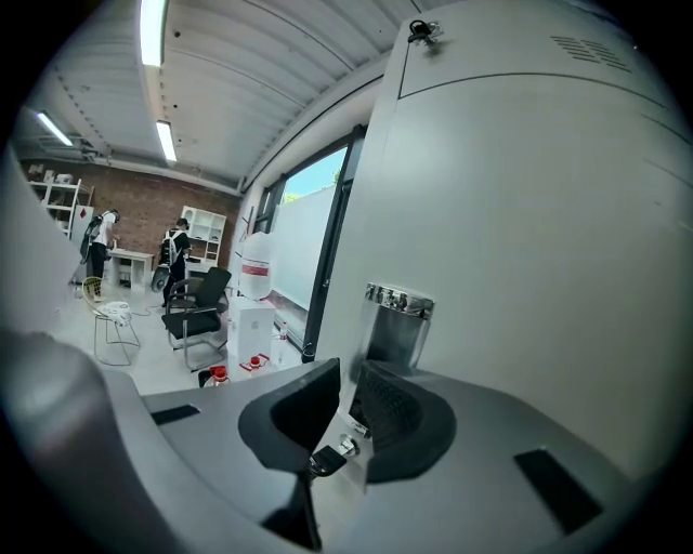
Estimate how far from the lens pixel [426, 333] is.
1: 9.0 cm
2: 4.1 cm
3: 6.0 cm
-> 1
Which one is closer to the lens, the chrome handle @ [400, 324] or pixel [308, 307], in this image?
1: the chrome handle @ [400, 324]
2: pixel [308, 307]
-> 1
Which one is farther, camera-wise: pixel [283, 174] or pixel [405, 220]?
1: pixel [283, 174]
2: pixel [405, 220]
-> 1
